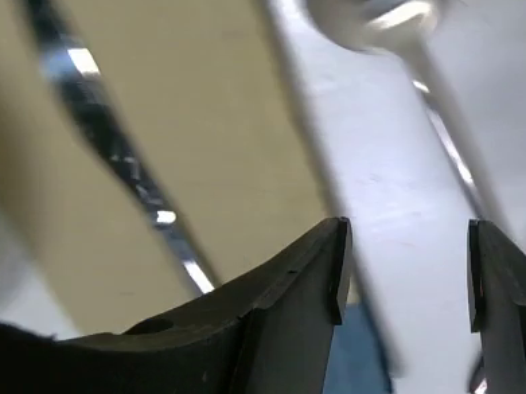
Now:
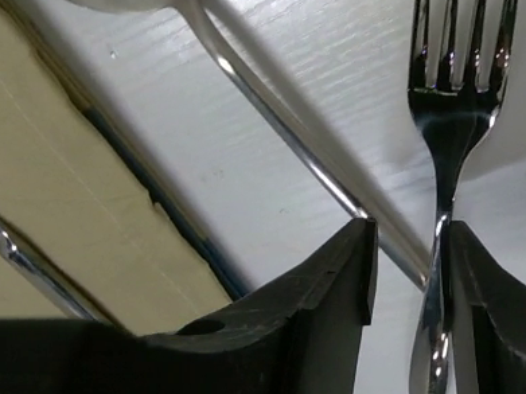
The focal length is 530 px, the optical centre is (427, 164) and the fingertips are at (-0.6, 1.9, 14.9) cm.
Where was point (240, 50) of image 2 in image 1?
[433, 91]
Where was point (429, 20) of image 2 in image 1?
out of view
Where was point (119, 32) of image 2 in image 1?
[345, 64]
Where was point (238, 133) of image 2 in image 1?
[406, 150]
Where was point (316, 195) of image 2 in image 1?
[448, 202]
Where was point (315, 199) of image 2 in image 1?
[445, 205]
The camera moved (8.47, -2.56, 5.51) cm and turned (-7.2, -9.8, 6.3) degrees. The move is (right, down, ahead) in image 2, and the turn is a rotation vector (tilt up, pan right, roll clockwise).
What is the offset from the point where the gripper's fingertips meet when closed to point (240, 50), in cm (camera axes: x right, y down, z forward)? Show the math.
In image 1: (433, 91)
Lens distortion: small
Without the rotation = (433, 91) rotated by (7.2, 9.8, -6.3) degrees = (514, 14)
Disparity in x = 514 − 240 = 274 px
Pixels from centre = 514 − 427 = 87 px
Depth = (focal length × move right − pixels from centre × move ahead) ÷ disparity = (530 × 8.47 − 87 × 5.51) ÷ 274 = (4489.1 − 479.37) ÷ 274 = 4009.73 ÷ 274 = 14.6 cm
Right of the camera = (x − centre x) × depth ÷ focal length = (240 − 427) × 14.6 ÷ 530 = -5.2 cm
Down from the camera = (y − centre y) × depth ÷ focal length = (50 − 164) × 14.6 ÷ 530 = -3.1 cm
Offset = (right, down, depth) − fingertips = (-5.2, -3.1, 14.6) − (-0.6, 1.9, 14.9) = (-4.6, -5.0, -0.3) cm
Between the fingers? no
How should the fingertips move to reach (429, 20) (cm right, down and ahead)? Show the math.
In image 1: out of view, so can't triangulate
Estimated depth ≈ 13.5 cm
Right of the camera = (x − centre x) × depth ÷ focal length = (429 − 427) × 13.5 ÷ 530 = 0.1 cm
Down from the camera = (y − centre y) × depth ÷ focal length = (20 − 164) × 13.5 ÷ 530 = -3.7 cm
Offset = (right, down, depth) − fingertips = (0.1, -3.7, 13.5) − (-0.6, 1.9, 14.9) = (0.7, -5.6, -1.4) cm
Between the fingers? no
